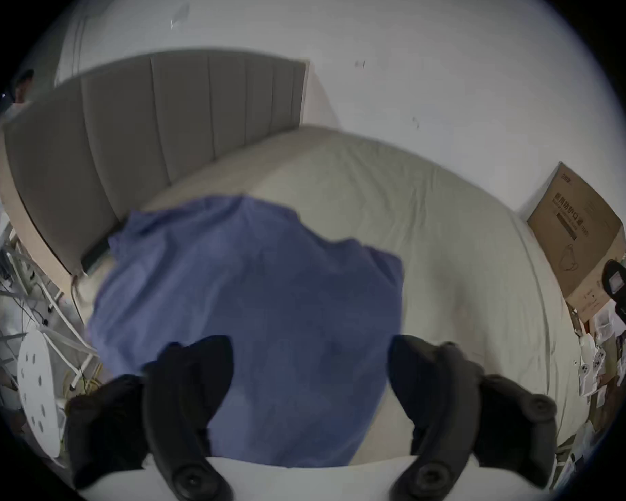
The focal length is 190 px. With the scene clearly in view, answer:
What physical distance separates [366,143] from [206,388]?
88.2 cm

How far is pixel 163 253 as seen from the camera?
8.72 inches

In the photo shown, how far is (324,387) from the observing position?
6.10 inches

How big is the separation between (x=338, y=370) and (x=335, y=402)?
0.033 m

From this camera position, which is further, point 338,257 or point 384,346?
point 338,257

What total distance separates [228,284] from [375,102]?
101.1 centimetres

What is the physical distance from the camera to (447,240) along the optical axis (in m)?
0.346

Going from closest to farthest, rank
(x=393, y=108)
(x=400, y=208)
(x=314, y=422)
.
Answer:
(x=314, y=422) < (x=400, y=208) < (x=393, y=108)

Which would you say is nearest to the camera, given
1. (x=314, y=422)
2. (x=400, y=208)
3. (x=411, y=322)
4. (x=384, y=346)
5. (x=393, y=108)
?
(x=314, y=422)

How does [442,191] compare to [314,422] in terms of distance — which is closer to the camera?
[314,422]

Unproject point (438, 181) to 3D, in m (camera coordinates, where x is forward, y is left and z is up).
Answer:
(0.584, -0.457, 0.253)

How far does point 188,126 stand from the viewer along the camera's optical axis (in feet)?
1.124

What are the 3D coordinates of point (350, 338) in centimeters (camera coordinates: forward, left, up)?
(19.3, -4.1, -9.6)

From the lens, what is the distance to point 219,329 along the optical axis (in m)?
0.179

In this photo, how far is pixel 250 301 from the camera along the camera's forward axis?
0.208 m

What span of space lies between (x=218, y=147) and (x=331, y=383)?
1.986 feet

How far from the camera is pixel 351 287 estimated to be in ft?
0.788

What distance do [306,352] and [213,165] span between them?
483mm

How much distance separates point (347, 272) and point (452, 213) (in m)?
0.403

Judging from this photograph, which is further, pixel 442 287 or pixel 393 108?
pixel 393 108

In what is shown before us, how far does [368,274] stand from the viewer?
0.849ft

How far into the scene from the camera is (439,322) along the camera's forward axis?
0.218 metres

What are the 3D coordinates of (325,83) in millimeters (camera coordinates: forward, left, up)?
(742, -65, 845)
